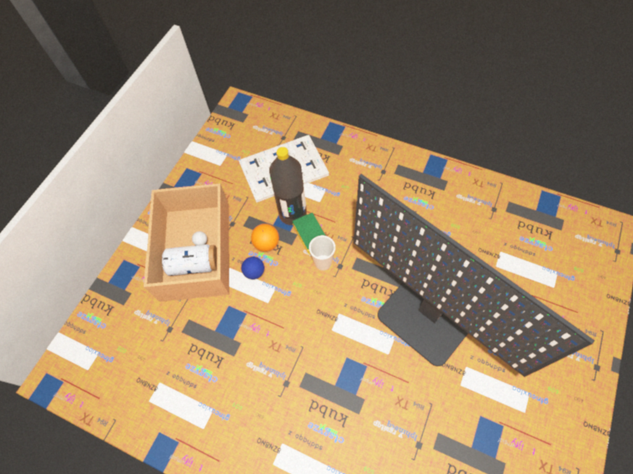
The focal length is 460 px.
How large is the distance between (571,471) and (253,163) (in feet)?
3.949

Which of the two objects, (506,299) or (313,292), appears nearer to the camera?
(506,299)

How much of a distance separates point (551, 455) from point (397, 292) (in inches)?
20.89

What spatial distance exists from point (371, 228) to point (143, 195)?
38.74 inches

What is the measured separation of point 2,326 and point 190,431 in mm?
625

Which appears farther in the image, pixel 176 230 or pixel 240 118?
pixel 240 118

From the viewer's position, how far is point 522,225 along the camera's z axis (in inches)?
54.36

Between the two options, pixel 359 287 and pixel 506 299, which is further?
pixel 359 287

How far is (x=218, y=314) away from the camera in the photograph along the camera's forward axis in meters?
1.293

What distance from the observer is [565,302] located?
4.166 feet

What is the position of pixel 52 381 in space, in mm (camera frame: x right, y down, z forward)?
(-699, 382, 1229)

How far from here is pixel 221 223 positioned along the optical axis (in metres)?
1.304

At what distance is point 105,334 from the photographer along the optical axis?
4.202 ft

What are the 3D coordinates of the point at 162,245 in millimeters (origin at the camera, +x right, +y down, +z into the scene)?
(-455, 26, 1370)

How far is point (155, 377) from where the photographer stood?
1.222 meters

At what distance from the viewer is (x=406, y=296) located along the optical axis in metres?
1.286

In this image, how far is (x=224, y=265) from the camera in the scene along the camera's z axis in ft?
4.238
